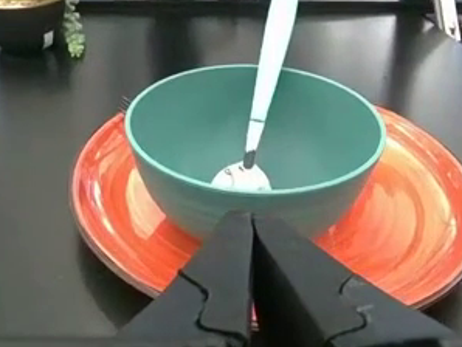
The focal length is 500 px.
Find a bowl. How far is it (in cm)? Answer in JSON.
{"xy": [321, 146], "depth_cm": 34.1}
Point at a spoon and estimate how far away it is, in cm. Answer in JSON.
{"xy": [250, 175], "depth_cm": 32.9}
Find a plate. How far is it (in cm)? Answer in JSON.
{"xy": [405, 239], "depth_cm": 30.8}
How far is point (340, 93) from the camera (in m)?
0.33
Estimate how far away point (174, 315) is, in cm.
6.2
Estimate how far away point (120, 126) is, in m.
0.40
